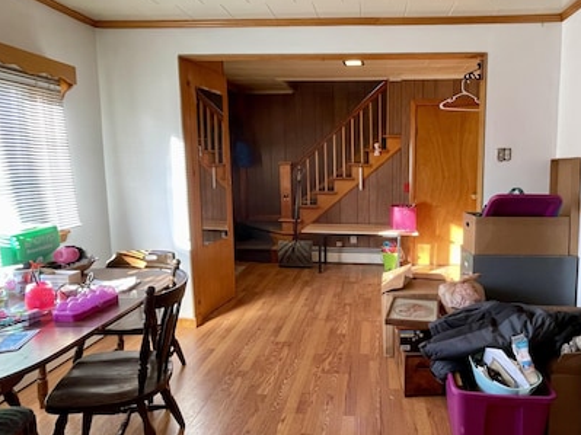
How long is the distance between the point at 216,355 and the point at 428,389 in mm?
1497

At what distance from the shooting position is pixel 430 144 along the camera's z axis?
4.21 m

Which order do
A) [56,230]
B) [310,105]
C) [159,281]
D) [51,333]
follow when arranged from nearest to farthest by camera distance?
[51,333] → [159,281] → [56,230] → [310,105]

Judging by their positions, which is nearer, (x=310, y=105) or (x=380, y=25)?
(x=380, y=25)

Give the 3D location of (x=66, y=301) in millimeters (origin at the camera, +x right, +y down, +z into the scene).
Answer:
(-861, 328, 1809)

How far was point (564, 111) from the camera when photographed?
8.56ft

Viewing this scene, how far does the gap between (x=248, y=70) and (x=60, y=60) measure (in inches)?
85.5

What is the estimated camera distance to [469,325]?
81.0 inches

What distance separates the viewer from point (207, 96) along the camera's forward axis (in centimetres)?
380

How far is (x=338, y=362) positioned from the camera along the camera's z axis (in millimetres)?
2774

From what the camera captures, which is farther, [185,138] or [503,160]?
[185,138]

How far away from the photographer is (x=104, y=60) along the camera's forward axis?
346 cm

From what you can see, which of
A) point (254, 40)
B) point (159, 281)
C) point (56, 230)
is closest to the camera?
point (159, 281)

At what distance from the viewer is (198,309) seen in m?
3.63

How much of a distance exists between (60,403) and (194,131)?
2241 millimetres

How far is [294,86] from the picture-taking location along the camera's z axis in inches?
249

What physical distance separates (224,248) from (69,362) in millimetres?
1442

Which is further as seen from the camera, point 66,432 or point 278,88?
point 278,88

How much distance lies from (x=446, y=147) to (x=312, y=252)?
2197 mm

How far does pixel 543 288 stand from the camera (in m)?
2.51

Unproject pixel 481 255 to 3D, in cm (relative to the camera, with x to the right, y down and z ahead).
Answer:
(129, 25, 257)

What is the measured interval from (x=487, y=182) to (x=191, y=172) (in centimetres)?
236

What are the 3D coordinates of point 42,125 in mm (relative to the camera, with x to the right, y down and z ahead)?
(-1577, -611, 2972)
